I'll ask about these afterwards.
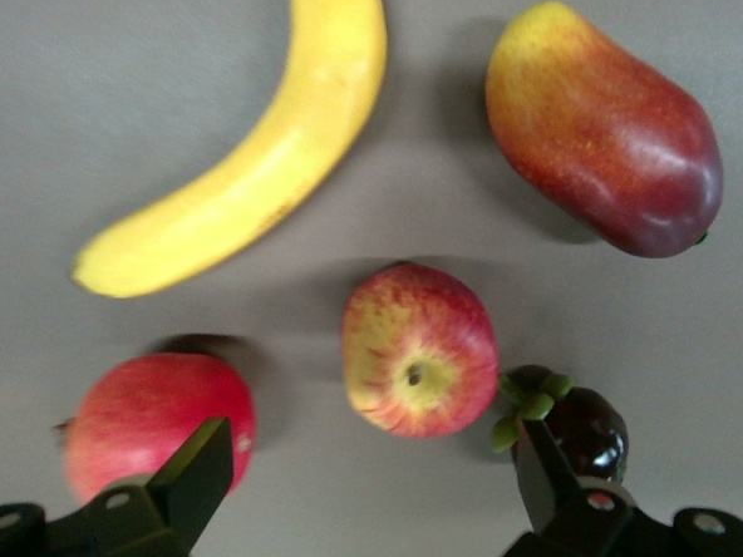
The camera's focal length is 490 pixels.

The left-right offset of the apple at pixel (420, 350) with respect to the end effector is 0.016 m to the right.
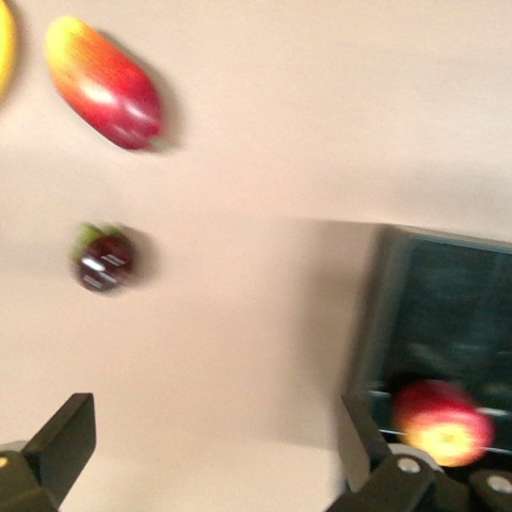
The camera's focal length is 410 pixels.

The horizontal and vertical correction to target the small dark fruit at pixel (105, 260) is 0.113 m to the left and 0.044 m up.
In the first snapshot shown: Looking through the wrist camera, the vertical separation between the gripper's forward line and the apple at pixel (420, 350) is 0.024 m up.
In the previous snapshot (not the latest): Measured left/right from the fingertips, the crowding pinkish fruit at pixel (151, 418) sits 0.093 m to the left.
